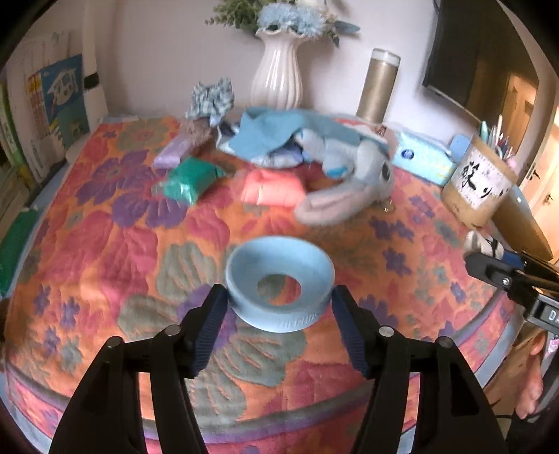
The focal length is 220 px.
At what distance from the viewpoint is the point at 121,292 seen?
12.2 centimetres

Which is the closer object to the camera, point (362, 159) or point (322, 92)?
point (362, 159)

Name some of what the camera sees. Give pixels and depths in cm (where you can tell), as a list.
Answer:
- floral quilted cloth [104,223]: 15.9 cm
- coral pouch [271,187]: 18.5 cm
- light blue ring-shaped bowl [279,284]
- checked scrunchie [211,100]: 16.4 cm
- blue cloth [279,134]: 16.2 cm
- white vase [277,78]: 27.1 cm

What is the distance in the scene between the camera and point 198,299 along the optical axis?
132 mm

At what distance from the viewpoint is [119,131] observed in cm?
26.3

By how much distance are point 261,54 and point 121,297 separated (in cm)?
46.1

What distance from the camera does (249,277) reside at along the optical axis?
140mm

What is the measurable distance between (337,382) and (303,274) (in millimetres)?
77

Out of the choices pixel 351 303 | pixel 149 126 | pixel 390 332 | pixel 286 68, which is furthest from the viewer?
pixel 149 126

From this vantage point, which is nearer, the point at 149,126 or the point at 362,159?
the point at 362,159

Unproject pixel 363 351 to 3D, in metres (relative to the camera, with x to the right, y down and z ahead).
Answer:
(0.032, 0.044, 0.067)

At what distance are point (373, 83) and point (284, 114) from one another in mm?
374

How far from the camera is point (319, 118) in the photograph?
0.170 m

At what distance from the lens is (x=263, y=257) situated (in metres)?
0.148

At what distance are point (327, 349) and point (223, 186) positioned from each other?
0.570ft

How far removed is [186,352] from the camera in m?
0.067

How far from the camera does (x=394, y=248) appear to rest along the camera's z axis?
18.2 centimetres

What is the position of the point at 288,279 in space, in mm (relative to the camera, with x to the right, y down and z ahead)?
(8, 33, 152)
